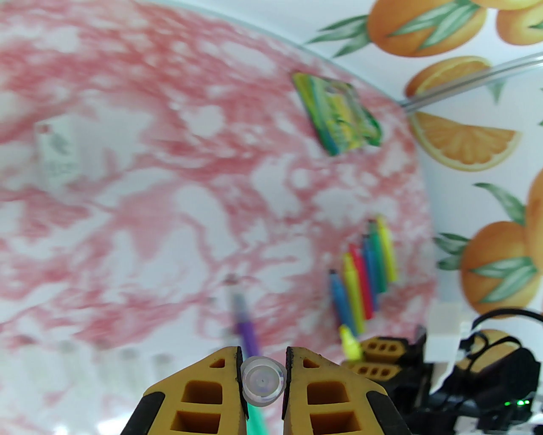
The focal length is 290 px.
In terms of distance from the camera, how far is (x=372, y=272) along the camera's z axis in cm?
39.5

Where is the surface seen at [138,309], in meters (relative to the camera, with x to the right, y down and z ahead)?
(-0.101, 0.073, 0.208)

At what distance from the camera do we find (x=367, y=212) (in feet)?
1.42

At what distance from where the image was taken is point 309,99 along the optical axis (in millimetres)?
377

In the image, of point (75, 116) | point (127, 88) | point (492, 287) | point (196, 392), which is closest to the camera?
point (196, 392)

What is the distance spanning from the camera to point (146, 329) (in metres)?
0.21

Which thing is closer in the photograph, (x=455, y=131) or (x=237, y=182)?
(x=237, y=182)

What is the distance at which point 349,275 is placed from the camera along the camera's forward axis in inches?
14.34

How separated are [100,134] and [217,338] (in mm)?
210

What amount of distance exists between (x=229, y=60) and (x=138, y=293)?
10.95 inches

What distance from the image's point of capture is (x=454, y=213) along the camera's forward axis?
2.103 ft

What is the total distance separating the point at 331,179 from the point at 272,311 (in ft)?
0.65

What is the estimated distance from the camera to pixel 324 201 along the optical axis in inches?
14.58

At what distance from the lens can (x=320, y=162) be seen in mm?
379

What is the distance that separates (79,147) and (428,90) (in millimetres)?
798

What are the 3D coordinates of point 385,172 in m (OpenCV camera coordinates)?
(0.230, -0.087, 0.504)

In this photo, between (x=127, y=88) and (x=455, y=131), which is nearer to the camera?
(x=127, y=88)
